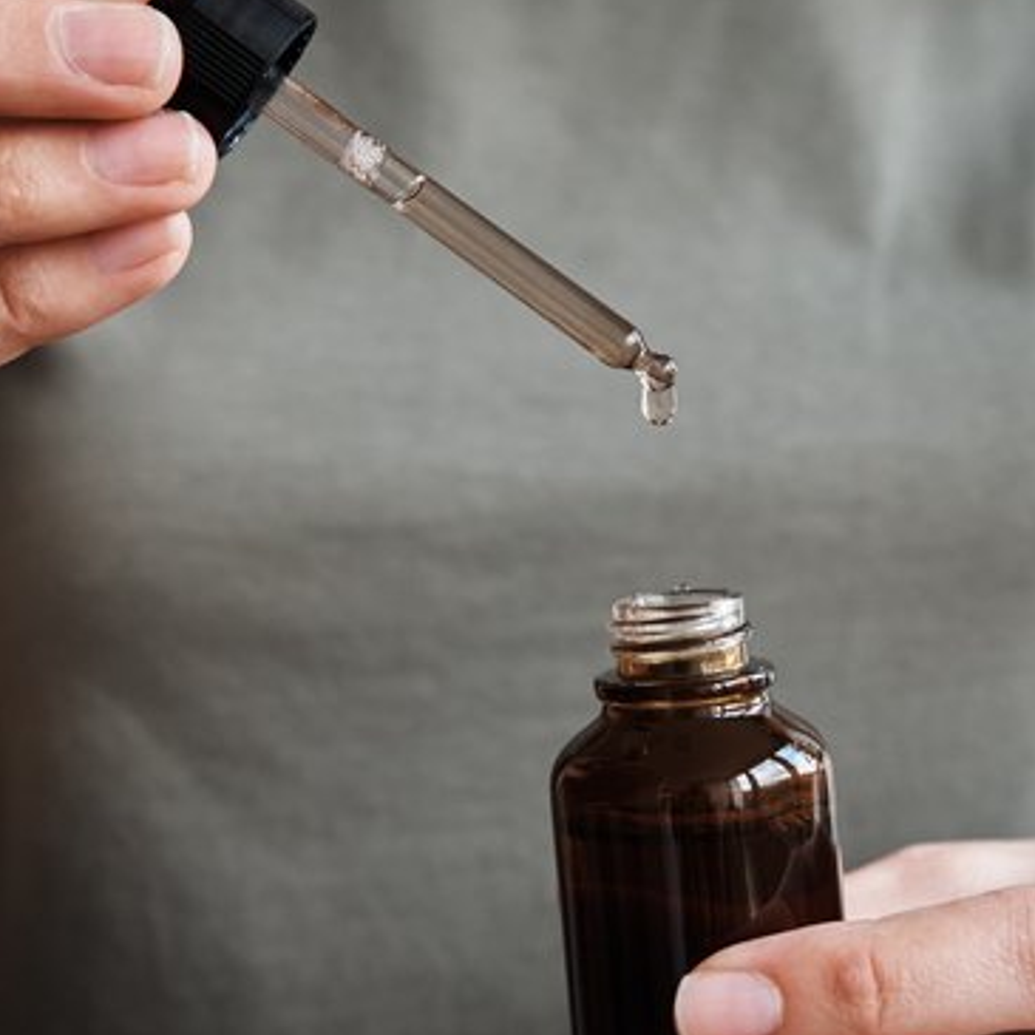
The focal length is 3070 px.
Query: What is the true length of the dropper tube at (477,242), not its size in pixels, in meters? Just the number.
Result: 0.068
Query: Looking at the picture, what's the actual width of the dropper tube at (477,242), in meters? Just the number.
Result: 0.006
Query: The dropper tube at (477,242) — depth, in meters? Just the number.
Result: 0.420
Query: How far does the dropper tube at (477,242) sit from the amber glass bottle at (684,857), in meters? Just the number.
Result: 0.089
